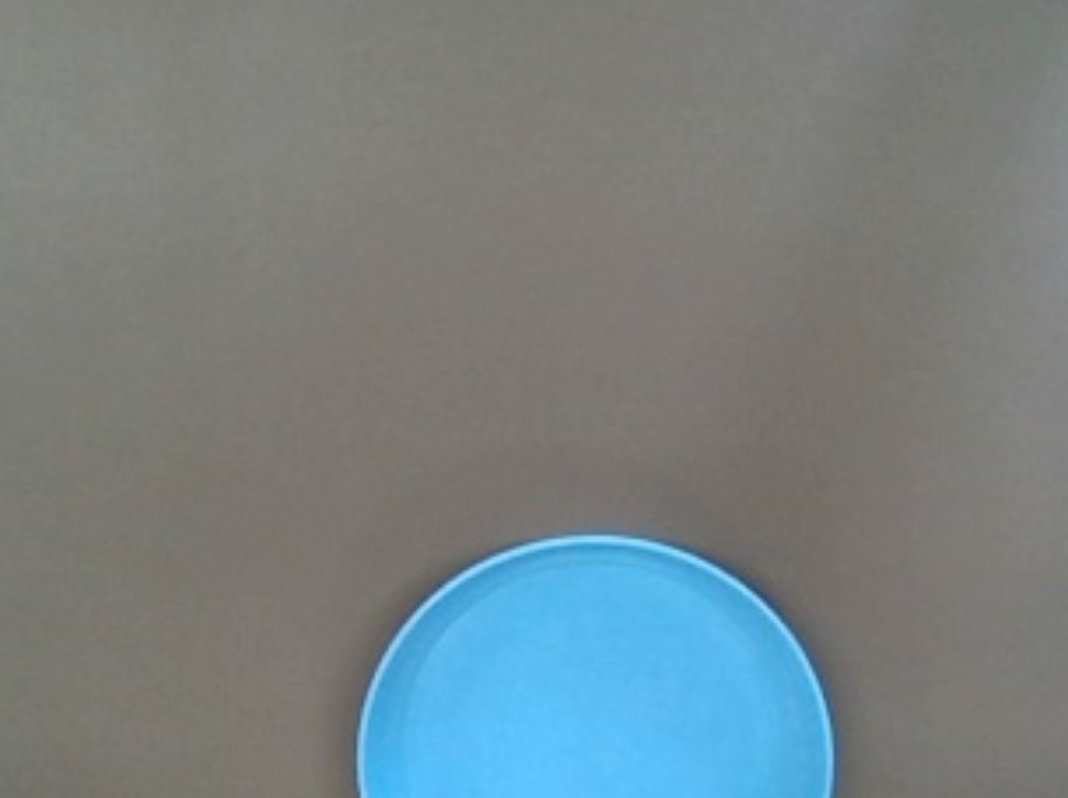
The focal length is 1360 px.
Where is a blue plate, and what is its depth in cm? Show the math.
Pixel: (593, 733)
Opposite edges: (358, 761), (831, 761)
Size in pixels = 831 - 358 = 473 px
Actual size ≈ 20.0 cm
Depth = focal length * actual size / size in pixels = 1360 * 20.0 / 473 = 57.5 cm
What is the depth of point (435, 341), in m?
0.560
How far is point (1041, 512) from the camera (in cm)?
56.2
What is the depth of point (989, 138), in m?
0.536
